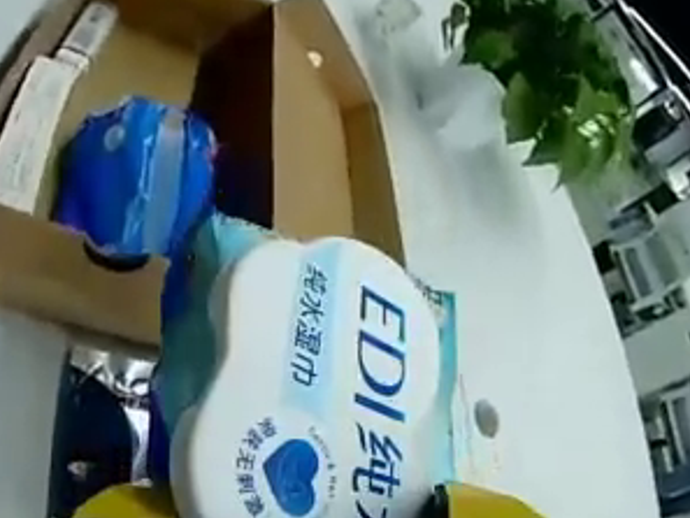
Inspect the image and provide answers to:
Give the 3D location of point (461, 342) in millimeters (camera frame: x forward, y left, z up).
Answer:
(485, -118, -85)

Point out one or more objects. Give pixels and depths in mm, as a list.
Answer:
- soft blue-and-white pack (300, 470): 89 mm
- blue packet (126, 175): 234 mm

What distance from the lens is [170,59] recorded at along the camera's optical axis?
393mm

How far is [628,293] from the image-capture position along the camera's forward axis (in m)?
2.863

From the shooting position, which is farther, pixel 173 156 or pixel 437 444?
pixel 173 156

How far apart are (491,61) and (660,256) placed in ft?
9.816

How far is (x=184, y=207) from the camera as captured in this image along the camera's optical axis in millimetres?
253

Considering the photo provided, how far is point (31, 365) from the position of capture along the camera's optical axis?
212mm

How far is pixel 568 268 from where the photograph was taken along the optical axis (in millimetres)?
840

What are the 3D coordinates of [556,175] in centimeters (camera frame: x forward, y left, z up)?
(112.2, -52.3, 20.4)

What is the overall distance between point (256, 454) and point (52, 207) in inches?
9.60

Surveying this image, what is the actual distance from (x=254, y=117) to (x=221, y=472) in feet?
0.899

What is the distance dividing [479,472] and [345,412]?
1.206 ft

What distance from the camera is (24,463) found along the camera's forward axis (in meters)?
0.186

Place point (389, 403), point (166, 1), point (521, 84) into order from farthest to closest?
point (521, 84)
point (166, 1)
point (389, 403)

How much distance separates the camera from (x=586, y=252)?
3.261ft

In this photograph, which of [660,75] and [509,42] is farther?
[660,75]

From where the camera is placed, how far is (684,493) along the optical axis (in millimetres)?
2003
